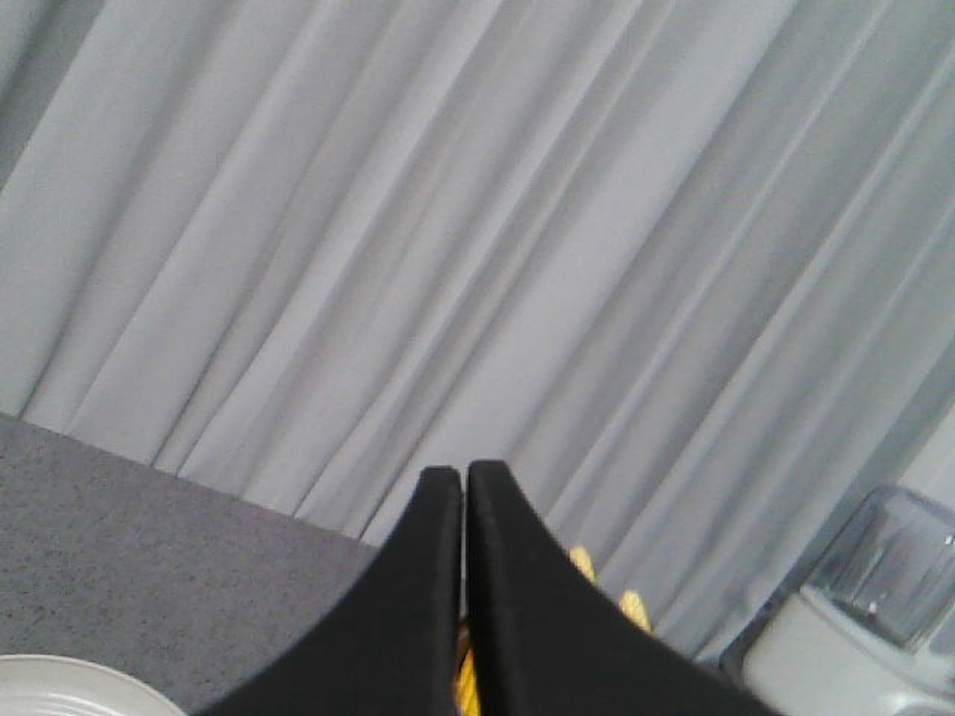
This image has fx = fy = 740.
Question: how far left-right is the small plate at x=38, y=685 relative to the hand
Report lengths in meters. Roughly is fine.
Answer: left 0.24 m

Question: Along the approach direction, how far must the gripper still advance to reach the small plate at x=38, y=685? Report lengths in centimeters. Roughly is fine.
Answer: 23 cm

